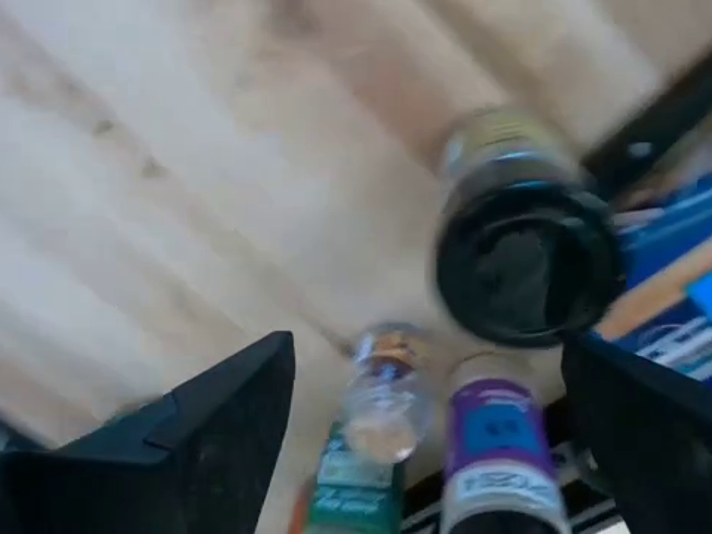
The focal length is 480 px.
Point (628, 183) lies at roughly 182 mm from the camera.
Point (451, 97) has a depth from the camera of 191 mm.
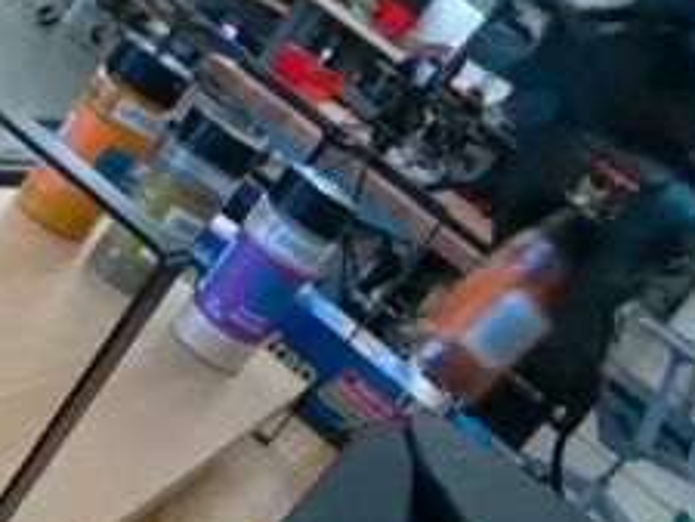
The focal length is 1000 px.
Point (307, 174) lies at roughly 516 mm from the camera.
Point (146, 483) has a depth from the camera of 382 mm.
